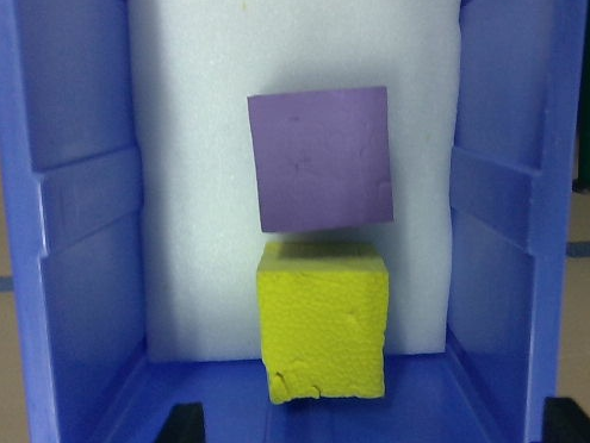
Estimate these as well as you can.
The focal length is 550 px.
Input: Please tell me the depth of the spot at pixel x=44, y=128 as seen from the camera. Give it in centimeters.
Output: about 21.0 cm
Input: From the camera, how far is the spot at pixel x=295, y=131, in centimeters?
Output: about 23.4 cm
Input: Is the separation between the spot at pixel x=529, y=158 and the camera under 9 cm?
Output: no
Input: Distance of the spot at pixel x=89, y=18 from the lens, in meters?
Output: about 0.243 m
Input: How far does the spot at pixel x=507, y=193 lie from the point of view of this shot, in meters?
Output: about 0.225 m
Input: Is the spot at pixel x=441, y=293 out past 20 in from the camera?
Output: no
